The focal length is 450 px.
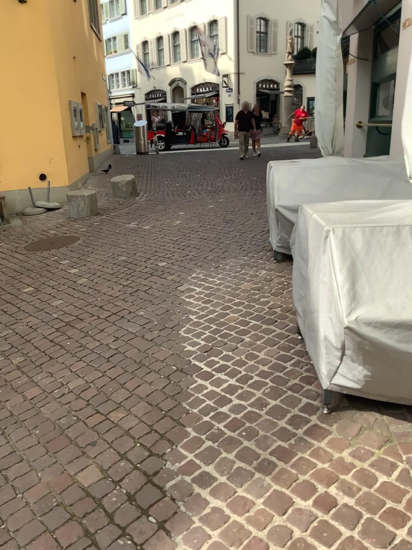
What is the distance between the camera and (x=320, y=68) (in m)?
4.68

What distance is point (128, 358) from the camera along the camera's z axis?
3.04 metres

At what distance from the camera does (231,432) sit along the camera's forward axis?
2.21 m

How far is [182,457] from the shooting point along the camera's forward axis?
2084 millimetres

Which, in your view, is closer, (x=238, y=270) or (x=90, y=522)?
(x=90, y=522)

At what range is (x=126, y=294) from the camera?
4168 mm

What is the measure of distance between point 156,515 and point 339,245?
1.37m

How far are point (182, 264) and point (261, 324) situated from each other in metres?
1.67

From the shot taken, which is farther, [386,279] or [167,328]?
[167,328]

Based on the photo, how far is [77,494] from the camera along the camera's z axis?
76.7 inches

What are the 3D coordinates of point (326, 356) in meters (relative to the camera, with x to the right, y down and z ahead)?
(0.59, 0.43, 2.20)

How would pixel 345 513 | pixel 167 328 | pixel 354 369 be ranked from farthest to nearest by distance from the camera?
pixel 167 328 > pixel 354 369 > pixel 345 513

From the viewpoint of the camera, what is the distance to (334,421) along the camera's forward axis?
7.24 feet

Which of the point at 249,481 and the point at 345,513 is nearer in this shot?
the point at 345,513

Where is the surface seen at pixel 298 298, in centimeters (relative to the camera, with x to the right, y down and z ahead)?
(56, 18, 273)

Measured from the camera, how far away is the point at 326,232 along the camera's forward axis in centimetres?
213

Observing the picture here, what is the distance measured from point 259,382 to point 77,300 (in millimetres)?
2203

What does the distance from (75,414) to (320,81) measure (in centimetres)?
401

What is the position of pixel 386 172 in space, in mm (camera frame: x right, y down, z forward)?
(1715, -918, 4293)

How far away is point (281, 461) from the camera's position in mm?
1986

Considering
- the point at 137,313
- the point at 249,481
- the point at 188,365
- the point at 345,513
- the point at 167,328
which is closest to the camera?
the point at 345,513

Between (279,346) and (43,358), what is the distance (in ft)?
5.40

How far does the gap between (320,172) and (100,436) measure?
3.24 metres
